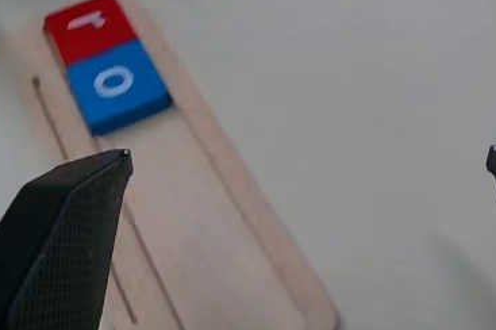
(1) Range to the wooden tray at pixel (x=218, y=302), in mm?
Solution: 158mm.
(2) To pick up the red tile at pixel (x=85, y=29), how wide is it across, in mm?
Solution: 30mm.
